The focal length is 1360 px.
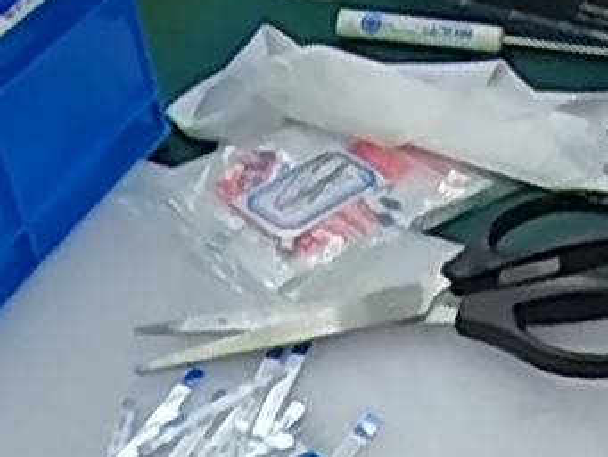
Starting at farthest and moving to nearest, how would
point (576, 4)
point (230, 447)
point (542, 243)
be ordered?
point (576, 4), point (542, 243), point (230, 447)

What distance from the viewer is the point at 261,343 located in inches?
16.51

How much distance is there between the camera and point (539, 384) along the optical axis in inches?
15.65

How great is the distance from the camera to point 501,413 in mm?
395

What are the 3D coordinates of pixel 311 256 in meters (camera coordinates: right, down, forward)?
(0.002, 0.009, 0.448)

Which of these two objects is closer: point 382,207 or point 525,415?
point 525,415

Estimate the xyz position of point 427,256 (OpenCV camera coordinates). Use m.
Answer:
(0.040, 0.009, 0.442)

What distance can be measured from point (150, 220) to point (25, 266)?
4.5cm

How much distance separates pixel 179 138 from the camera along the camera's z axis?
0.526 metres

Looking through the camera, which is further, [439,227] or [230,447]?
[439,227]

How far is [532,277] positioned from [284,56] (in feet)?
0.477

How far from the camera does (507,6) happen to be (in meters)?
0.567

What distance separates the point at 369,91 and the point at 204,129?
2.53 inches

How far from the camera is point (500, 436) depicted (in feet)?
1.278

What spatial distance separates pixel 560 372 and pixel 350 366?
0.062 meters

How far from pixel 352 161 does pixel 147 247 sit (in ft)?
0.277

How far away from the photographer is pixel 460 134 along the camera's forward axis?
0.498 meters

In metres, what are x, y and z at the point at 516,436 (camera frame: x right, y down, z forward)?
(0.061, 0.059, 0.389)

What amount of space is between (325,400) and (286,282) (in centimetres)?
5.4

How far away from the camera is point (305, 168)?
485 millimetres

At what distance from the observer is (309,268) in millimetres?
443

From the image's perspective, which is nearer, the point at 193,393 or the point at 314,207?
the point at 193,393

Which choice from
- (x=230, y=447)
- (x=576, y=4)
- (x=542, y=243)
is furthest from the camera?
(x=576, y=4)
